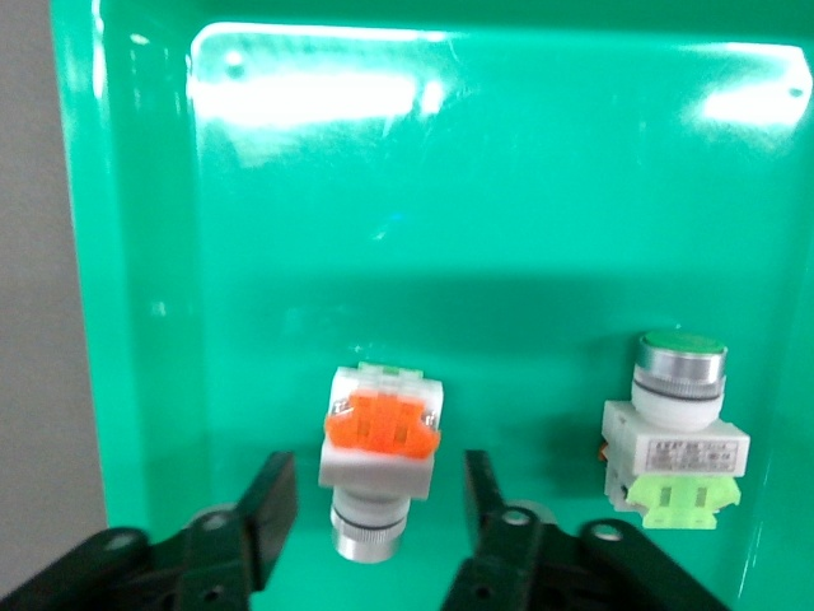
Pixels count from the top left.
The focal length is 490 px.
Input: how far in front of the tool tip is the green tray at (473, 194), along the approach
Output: Approximately 0.5 in.
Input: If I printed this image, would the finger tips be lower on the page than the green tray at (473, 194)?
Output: Yes.
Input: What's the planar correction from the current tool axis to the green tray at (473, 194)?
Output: 1.2 in right and 4.0 in up.
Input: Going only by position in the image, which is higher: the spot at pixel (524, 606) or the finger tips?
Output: The finger tips.
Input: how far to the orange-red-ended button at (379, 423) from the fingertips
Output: Approximately 1.1 in.
